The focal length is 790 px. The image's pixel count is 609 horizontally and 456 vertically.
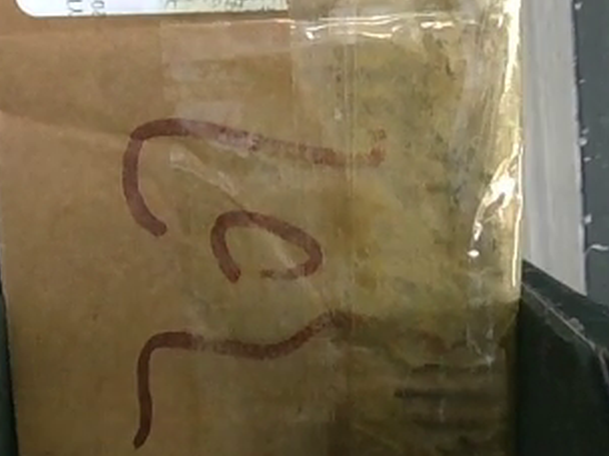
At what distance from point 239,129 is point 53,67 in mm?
25

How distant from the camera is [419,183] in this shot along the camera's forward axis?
10.4 centimetres

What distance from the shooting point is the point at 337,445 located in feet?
0.362

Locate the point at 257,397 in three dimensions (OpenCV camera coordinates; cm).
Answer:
(-0.6, 2.3, 10.9)

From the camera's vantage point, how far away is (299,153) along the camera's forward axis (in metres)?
0.103

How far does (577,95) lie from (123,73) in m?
0.218

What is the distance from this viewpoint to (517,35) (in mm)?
103

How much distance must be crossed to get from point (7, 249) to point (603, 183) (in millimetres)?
244

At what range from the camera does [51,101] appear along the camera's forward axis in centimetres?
10.0

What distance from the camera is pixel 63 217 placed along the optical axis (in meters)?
0.103

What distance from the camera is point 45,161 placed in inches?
3.99

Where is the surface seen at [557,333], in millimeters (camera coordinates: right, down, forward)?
(31, 13, 98)

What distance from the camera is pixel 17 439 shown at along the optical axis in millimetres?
116

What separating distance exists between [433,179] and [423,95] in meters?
0.011

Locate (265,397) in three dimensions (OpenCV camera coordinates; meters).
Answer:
(-0.005, 0.023, 0.109)

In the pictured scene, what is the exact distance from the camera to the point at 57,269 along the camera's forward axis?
0.343ft

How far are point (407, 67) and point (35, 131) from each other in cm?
4.9
